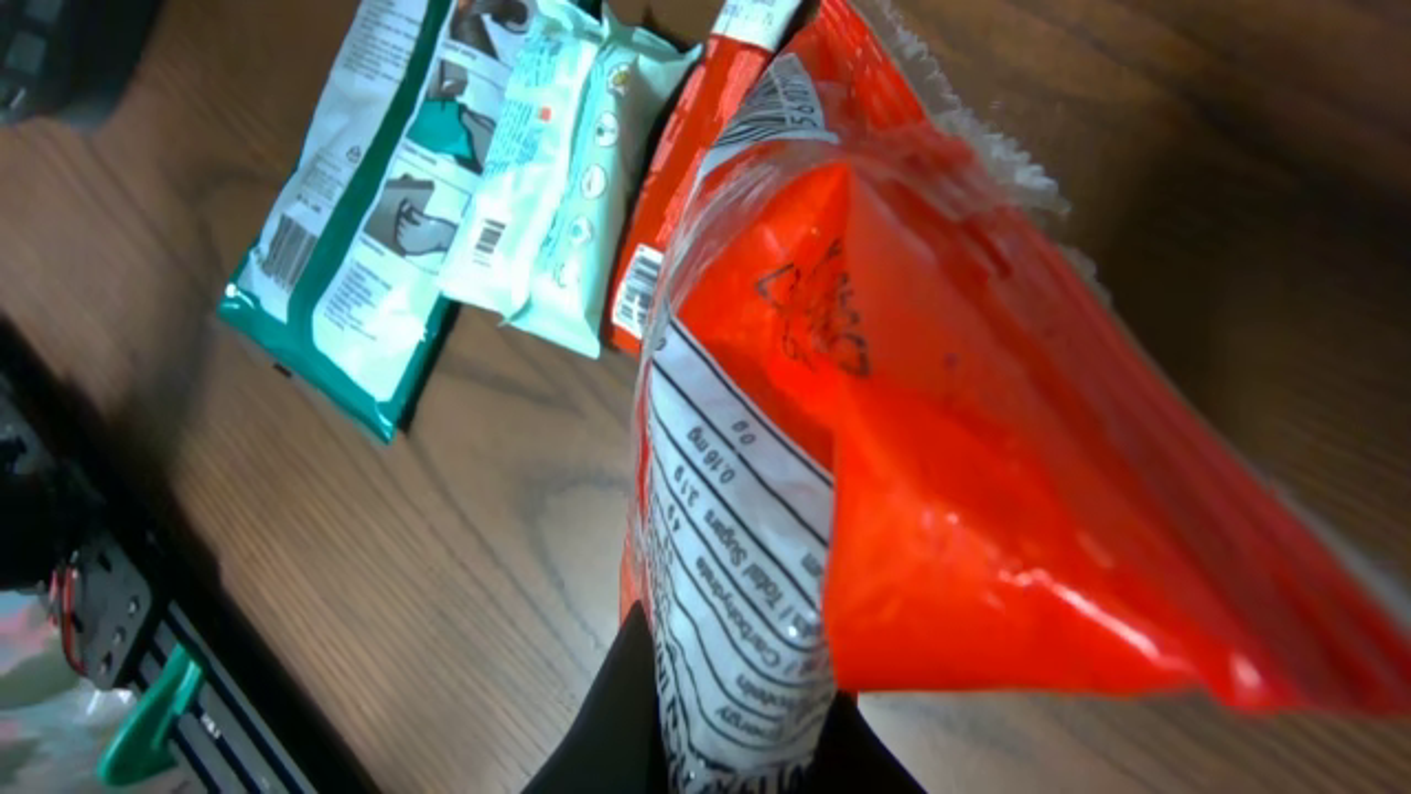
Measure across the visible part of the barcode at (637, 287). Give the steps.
True size ~ 3.2 cm
Endpoints: (625, 330), (649, 247)
Size in pixels = sqrt((649 - 625)**2 + (330 - 247)**2) = 86 px
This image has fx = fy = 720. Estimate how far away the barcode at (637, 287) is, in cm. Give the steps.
Depth = focal length * true size / size in pixels = 720 * 3.2 / 86 = 26.8 cm
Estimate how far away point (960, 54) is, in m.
0.240
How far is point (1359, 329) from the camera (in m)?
0.192
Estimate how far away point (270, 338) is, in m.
0.355
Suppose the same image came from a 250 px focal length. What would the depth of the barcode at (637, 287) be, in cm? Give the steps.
Depth = focal length * true size / size in pixels = 250 * 3.2 / 86 = 9.3 cm
